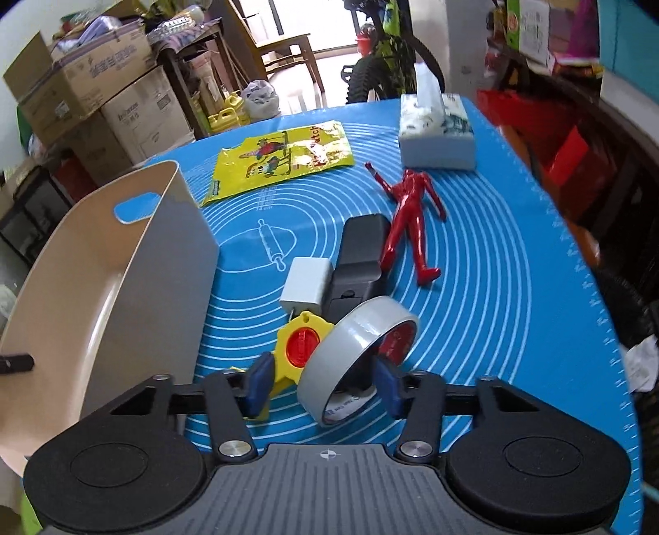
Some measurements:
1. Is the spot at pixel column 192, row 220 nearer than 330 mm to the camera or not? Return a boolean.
True
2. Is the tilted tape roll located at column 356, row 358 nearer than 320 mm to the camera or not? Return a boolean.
True
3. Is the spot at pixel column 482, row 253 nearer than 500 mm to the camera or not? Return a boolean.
True
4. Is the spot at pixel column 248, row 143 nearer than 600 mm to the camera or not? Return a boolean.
True
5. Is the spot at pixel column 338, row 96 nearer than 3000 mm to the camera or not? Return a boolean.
True
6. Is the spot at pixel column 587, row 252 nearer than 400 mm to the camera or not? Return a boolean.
False
